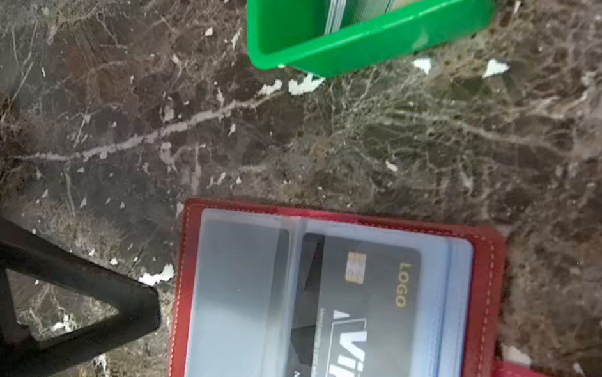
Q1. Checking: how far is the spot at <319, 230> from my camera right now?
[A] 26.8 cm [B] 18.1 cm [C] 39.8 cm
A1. [B]

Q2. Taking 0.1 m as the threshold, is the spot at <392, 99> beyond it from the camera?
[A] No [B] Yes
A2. [B]

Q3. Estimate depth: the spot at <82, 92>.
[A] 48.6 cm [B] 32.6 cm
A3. [B]

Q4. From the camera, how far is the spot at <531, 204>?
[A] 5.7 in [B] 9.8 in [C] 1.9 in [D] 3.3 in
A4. [A]

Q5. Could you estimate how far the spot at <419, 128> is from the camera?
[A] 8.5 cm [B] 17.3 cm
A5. [B]

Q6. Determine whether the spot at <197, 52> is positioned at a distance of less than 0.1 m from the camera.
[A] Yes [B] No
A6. [B]

